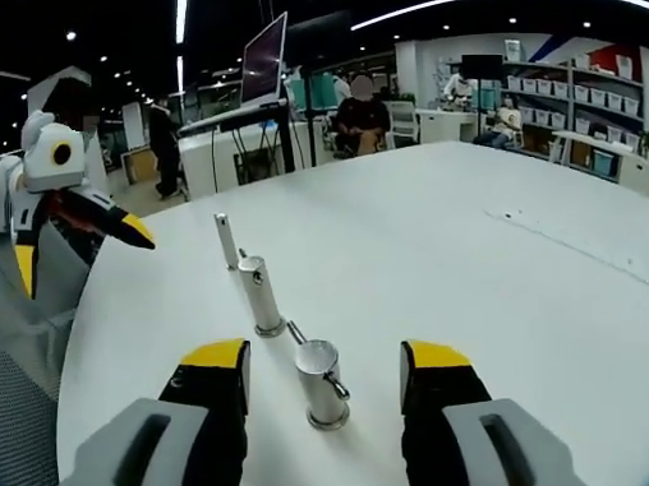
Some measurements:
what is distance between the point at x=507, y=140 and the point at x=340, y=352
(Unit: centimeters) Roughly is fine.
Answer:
403 cm
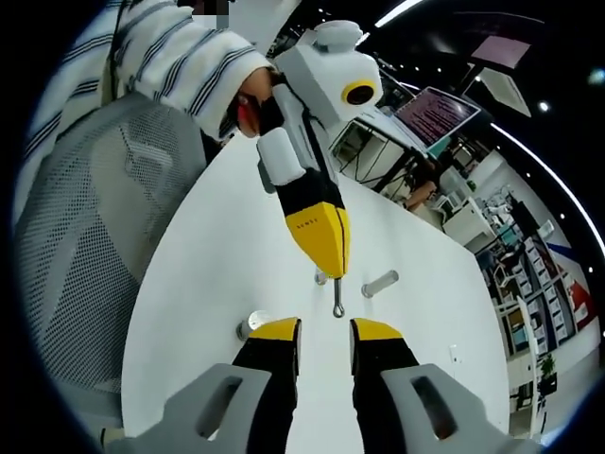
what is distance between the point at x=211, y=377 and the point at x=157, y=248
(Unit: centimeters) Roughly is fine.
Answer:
22 cm
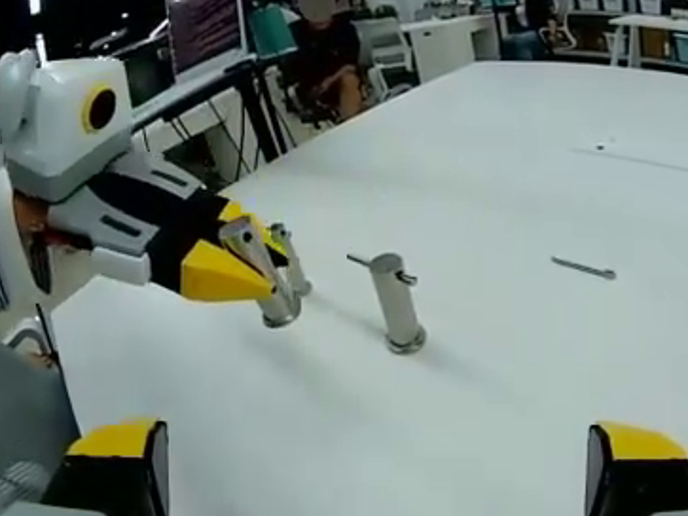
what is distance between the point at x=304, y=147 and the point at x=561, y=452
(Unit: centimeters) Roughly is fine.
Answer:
63 cm
